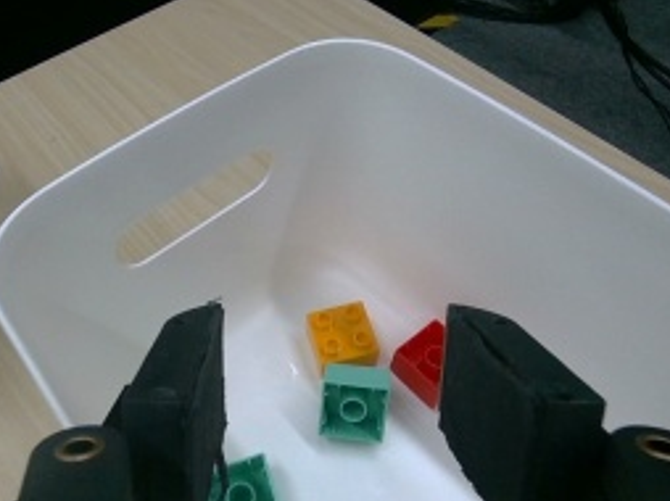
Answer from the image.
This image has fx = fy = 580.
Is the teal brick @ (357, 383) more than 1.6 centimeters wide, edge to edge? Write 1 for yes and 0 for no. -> 1
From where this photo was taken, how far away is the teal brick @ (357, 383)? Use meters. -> 0.270 meters or so.
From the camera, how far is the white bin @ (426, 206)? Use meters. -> That's 0.267 meters.
